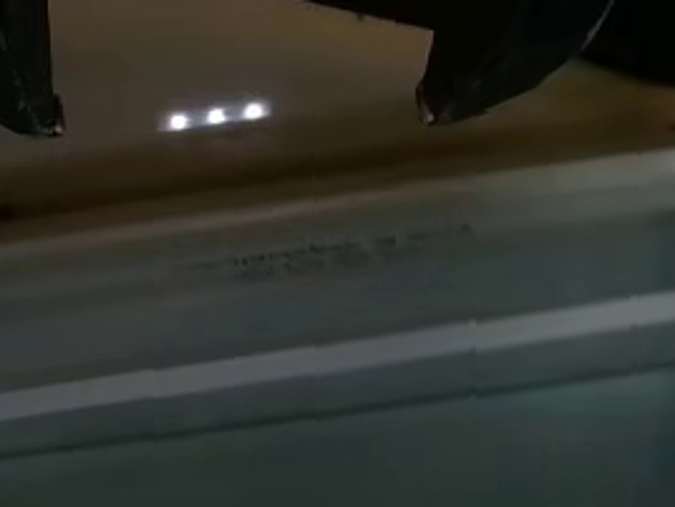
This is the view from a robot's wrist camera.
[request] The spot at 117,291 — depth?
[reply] Around 51.1 centimeters
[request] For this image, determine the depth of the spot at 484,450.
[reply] Around 41.5 centimeters
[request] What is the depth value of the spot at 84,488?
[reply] Around 38.8 centimeters
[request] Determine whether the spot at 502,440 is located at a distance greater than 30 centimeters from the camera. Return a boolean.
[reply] True
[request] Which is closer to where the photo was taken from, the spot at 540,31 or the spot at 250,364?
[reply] The spot at 540,31
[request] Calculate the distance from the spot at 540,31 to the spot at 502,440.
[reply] Around 34.1 centimeters
